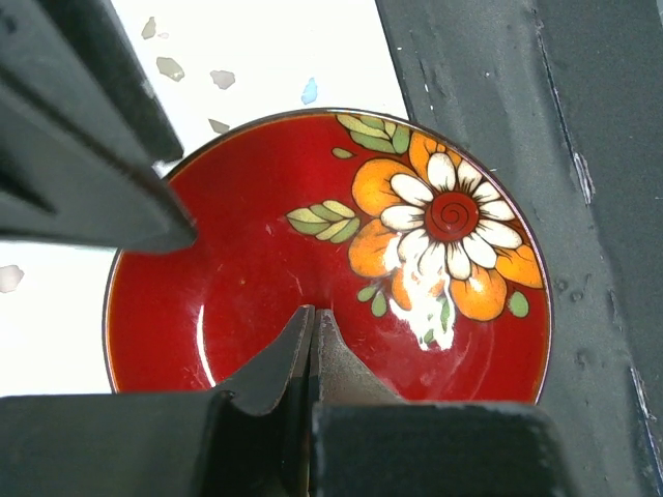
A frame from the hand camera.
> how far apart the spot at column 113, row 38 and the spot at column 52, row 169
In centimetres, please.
5
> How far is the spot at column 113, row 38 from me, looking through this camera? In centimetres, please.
10
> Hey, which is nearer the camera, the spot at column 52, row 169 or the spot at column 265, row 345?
spot at column 52, row 169
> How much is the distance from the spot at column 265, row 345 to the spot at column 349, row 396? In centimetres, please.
8
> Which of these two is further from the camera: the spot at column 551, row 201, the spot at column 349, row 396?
spot at column 551, row 201
